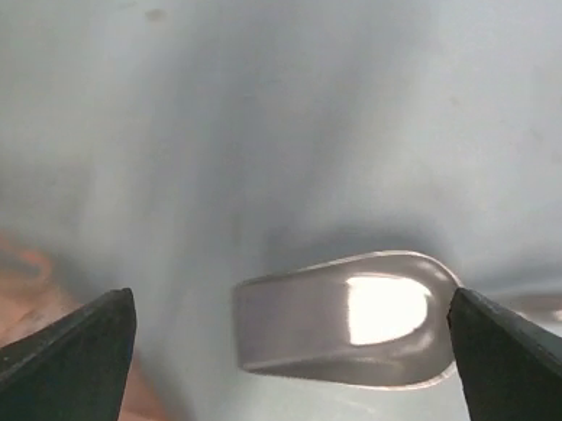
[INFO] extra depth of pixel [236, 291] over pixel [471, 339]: 0.234 meters
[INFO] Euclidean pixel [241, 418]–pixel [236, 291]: 0.085 meters
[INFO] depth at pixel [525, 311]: 0.352 meters
